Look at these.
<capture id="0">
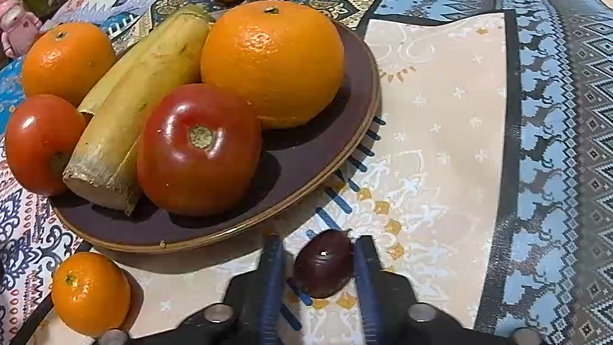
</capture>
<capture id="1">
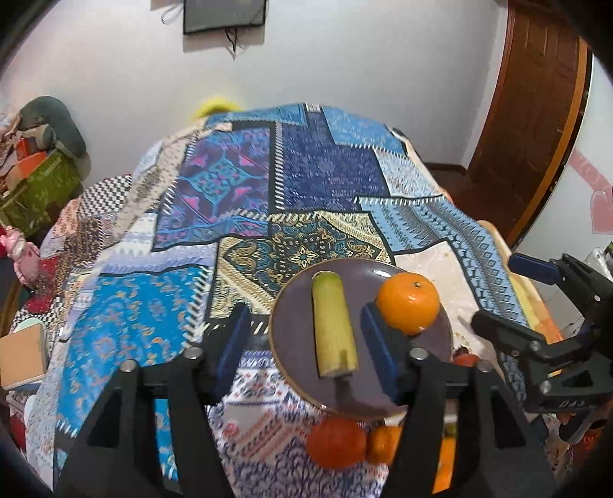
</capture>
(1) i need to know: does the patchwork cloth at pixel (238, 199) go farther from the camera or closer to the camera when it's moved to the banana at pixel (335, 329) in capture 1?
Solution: closer
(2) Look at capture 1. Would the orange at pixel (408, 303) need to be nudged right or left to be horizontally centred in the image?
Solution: left
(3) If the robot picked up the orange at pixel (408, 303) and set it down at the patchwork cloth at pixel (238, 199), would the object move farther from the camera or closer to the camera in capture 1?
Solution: farther
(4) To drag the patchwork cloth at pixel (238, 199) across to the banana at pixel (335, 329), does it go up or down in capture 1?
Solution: down
